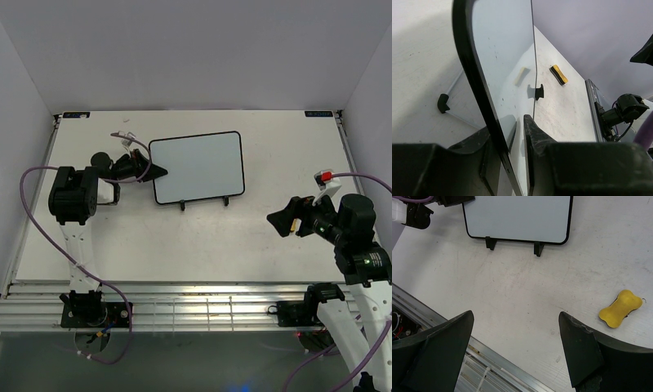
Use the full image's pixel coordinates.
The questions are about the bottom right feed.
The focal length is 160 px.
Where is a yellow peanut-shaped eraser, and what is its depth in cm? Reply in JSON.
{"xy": [620, 309], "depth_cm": 28.6}
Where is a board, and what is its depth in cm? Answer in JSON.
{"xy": [519, 214], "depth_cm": 37.3}
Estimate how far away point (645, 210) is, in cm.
32.8
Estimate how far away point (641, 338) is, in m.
0.279
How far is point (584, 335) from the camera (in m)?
0.090
